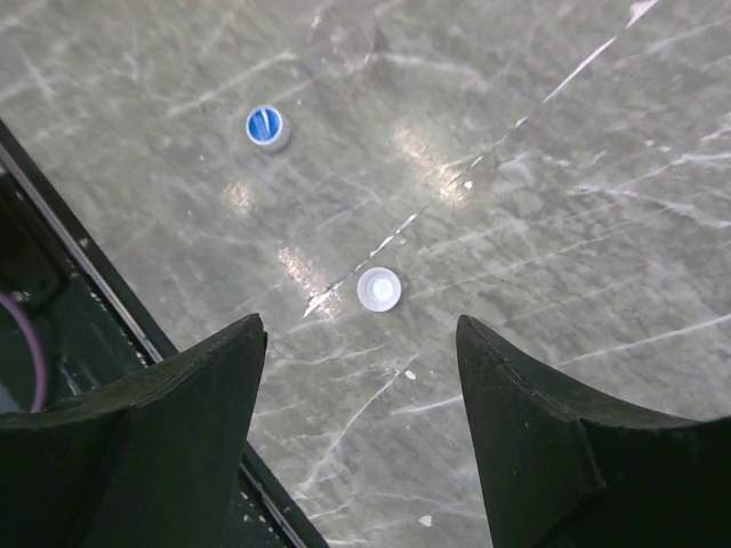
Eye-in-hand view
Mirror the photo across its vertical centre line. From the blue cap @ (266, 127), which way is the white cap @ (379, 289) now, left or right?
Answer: Left.
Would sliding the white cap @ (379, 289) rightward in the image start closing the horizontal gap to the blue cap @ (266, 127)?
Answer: No.
